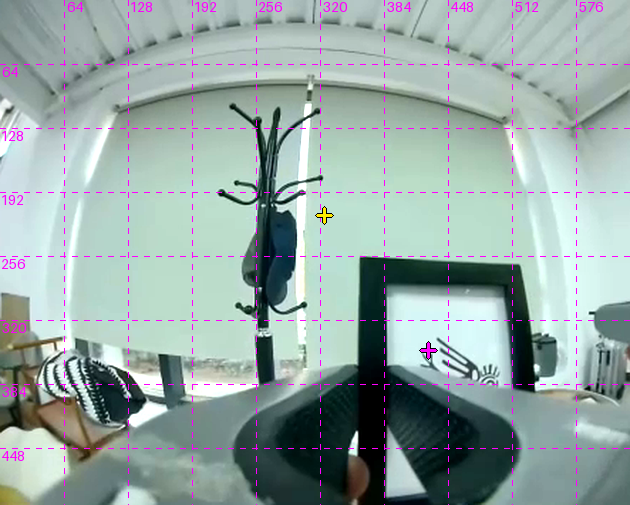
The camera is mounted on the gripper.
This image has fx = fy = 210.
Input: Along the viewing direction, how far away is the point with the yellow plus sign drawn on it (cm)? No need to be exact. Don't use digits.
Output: One hundred sixteen centimetres
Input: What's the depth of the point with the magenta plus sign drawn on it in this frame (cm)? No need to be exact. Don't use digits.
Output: Ten centimetres
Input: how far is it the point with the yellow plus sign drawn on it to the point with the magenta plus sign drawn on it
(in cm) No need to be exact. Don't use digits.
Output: One hundred nine centimetres
